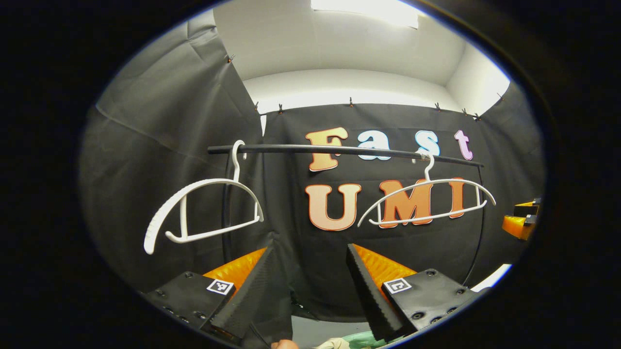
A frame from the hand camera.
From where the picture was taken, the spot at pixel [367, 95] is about 53.5in away.
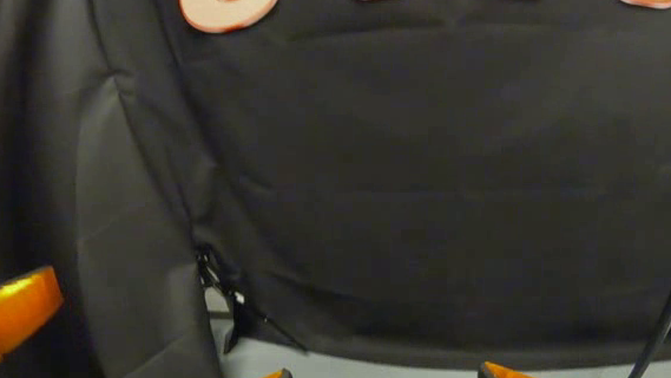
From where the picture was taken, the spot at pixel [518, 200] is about 30.7in away.
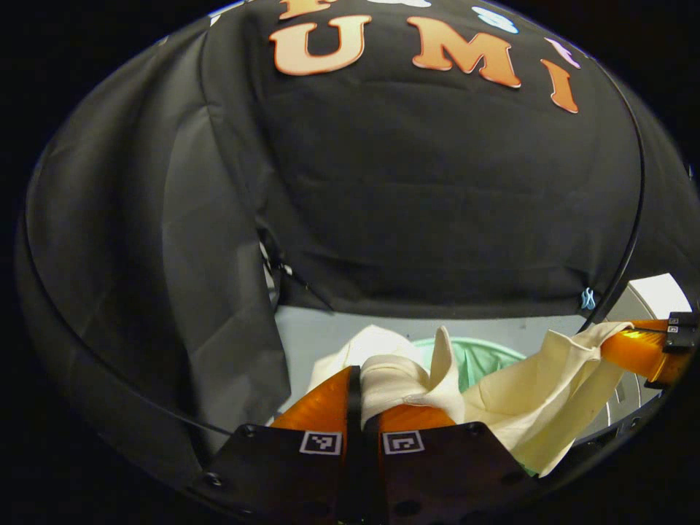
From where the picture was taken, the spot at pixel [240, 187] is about 26.3in away.
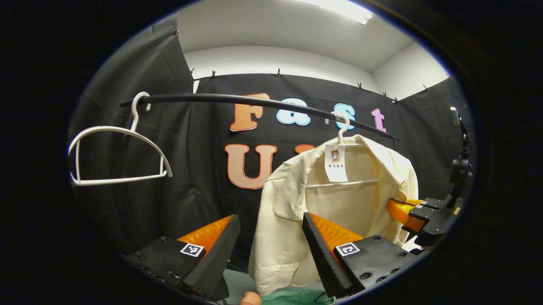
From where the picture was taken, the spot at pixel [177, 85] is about 24.4in away.
